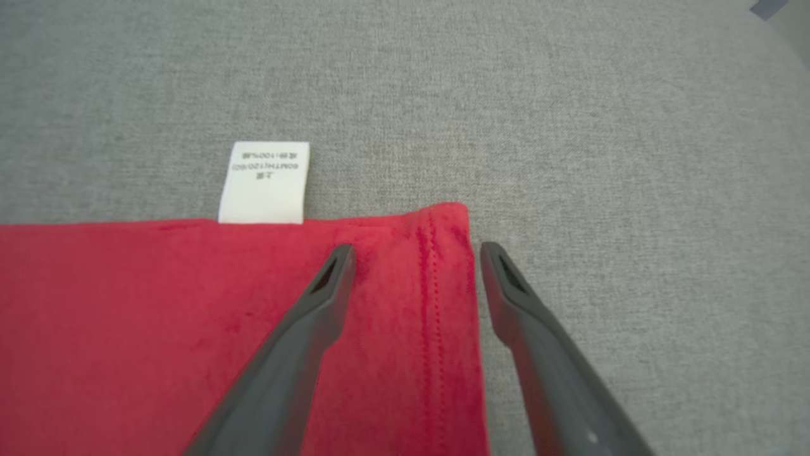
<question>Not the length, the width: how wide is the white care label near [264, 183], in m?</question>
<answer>approx. 0.027 metres</answer>
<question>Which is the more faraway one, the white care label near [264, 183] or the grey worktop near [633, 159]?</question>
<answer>the grey worktop</answer>
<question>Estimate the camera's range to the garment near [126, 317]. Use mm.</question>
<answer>approx. 93 millimetres</answer>
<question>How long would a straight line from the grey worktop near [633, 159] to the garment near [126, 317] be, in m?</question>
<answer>approx. 0.198 metres</answer>
